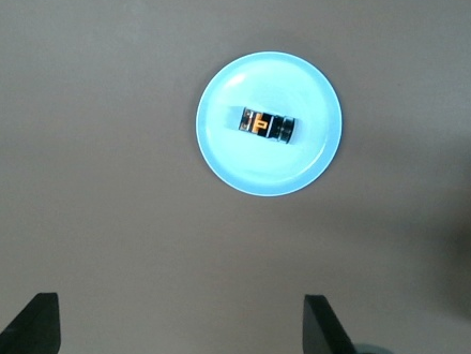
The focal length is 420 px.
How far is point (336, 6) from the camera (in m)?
0.52
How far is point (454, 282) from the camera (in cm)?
55.0
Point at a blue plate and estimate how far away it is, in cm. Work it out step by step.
Pixel: (276, 83)
Edges: (196, 123), (340, 123)
Apparent size = 340 − 196 = 144 px
Actual size ≈ 18.6 cm
Depth = focal length × actual size ÷ apparent size = 420 × 18.6 ÷ 144 = 54.3 cm
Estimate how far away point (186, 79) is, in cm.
55.9
